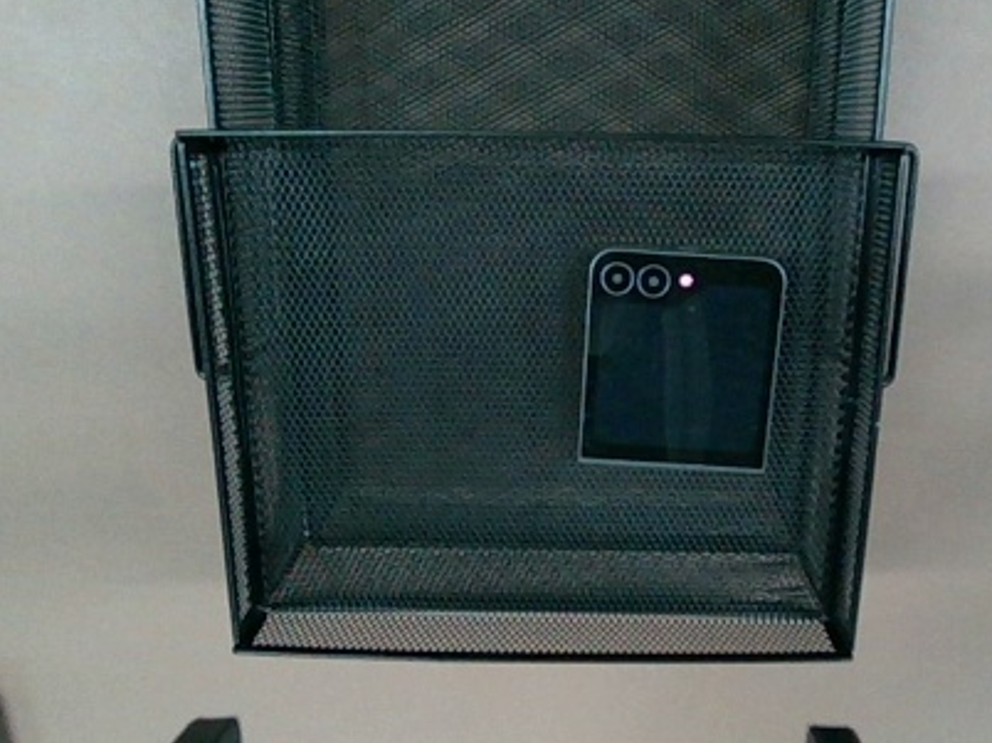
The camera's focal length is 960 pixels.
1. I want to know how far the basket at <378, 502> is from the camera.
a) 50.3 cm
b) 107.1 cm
a
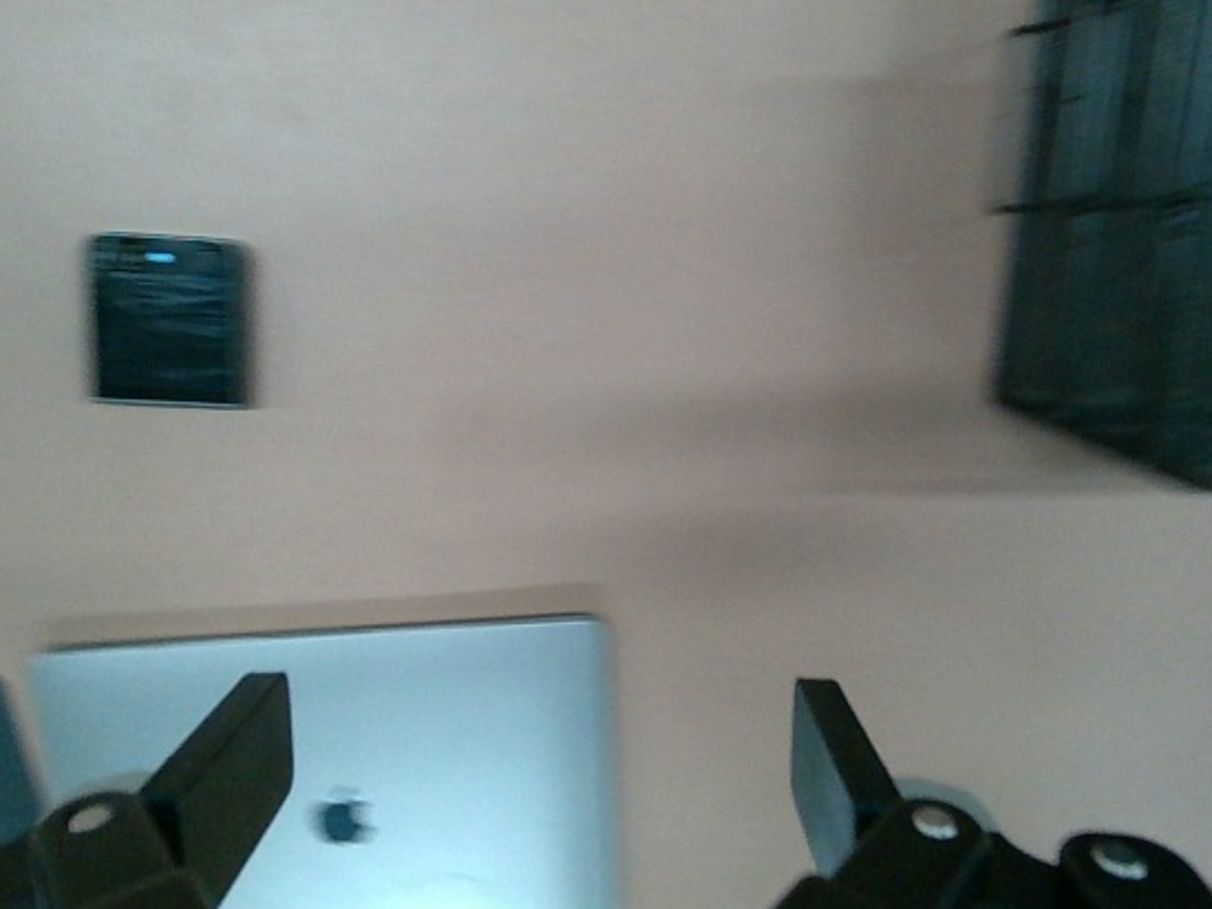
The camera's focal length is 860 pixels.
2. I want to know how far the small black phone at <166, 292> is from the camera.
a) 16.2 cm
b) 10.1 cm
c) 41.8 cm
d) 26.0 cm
c
